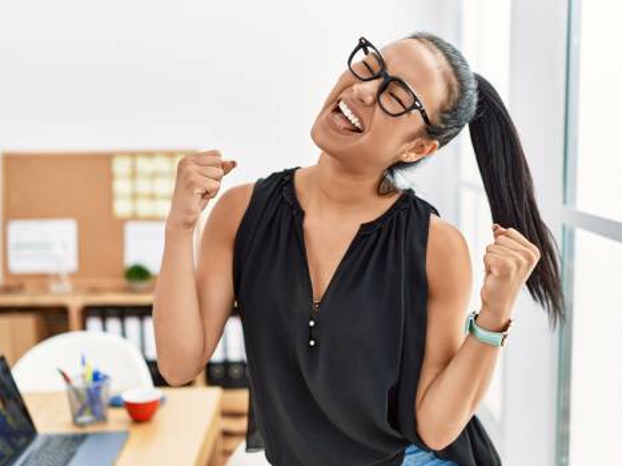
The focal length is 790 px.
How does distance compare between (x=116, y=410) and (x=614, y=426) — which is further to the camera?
(x=116, y=410)

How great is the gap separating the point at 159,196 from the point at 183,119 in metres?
0.35

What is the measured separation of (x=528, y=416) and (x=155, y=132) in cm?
218

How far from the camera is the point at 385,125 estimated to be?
1.04 m

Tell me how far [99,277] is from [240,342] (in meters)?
0.75

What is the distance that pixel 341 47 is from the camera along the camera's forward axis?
329 centimetres

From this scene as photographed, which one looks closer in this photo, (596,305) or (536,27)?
(596,305)

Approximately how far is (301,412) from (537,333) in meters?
0.72

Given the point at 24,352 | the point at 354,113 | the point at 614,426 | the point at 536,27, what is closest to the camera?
the point at 354,113

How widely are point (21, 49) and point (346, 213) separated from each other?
263 cm

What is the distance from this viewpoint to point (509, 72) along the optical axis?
1.86 m

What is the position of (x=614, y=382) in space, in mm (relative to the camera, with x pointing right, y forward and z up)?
(488, 1271, -241)

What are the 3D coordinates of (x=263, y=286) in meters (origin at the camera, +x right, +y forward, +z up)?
(-0.07, 1.12, -0.08)

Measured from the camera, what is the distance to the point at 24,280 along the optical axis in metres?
3.44

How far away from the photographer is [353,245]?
1142 mm

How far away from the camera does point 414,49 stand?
1063 mm

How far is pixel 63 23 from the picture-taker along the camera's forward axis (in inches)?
130

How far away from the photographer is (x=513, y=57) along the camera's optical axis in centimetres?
177

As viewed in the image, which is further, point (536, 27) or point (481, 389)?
point (536, 27)

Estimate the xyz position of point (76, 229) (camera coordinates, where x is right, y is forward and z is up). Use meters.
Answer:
(-1.01, 3.41, 0.01)

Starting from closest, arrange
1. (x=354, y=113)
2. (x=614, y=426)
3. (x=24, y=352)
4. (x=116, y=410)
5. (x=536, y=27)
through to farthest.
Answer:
(x=354, y=113), (x=614, y=426), (x=536, y=27), (x=116, y=410), (x=24, y=352)

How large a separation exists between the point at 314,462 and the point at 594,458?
0.54 m

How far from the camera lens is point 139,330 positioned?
10.3 ft
